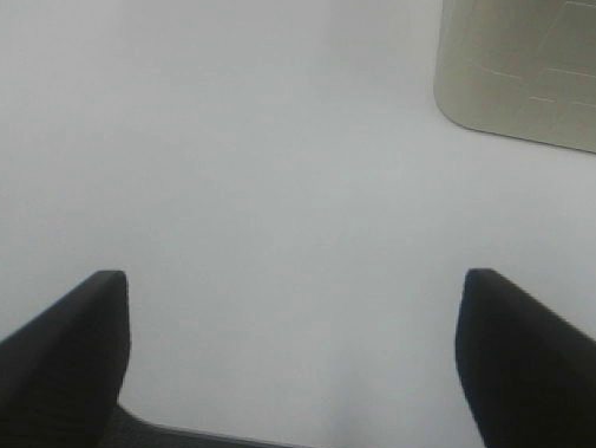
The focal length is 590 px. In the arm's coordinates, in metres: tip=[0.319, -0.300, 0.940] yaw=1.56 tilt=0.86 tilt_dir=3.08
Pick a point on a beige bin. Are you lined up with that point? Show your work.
Beige bin: at (558, 26)
Where the gripper would land if lowered straight down: (259, 410)
Offset right in the image: about 0.138 m
Offset up in the image: about 0.165 m
Image right, in the arm's axes = (cos(yaw), sin(yaw)) = (cos(1.56), sin(1.56)) = (0.011, 1.000)
Image up, in the arm's axes = (-sin(yaw), cos(yaw)) = (-1.000, 0.011)
Move = offset right * image right + offset up * image up = 0.138 * (0.011, 1.000) + 0.165 * (-1.000, 0.011) = (-0.163, 0.140) m
Goal = tip + move = (0.319, -0.300) + (-0.163, 0.140) = (0.156, -0.160) m
Distance to move = sqrt((-0.163)^2 + 0.140^2) = 0.215 m
Lined up (within 0.02 m)? 0.215 >= 0.02, so no
